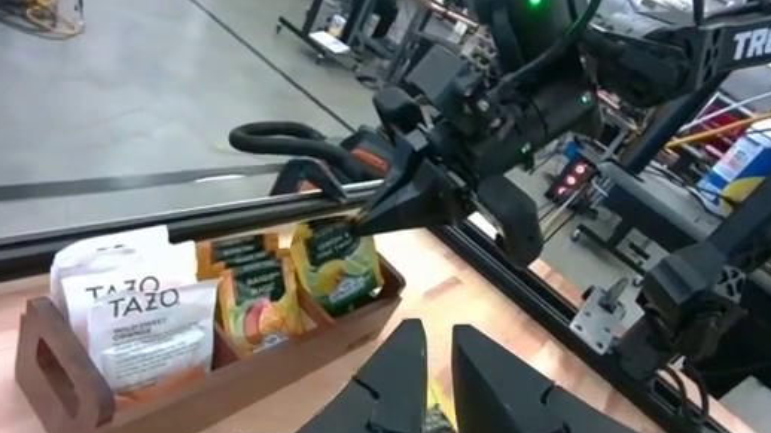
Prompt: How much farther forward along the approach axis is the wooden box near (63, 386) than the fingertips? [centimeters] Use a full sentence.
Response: To be level with the wooden box, the gripper must still advance 10.1cm.

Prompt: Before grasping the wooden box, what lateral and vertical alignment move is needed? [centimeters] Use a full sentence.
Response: For a straight-on approach to the wooden box, shift the end effector 17.6cm to the left and 8.3cm down.

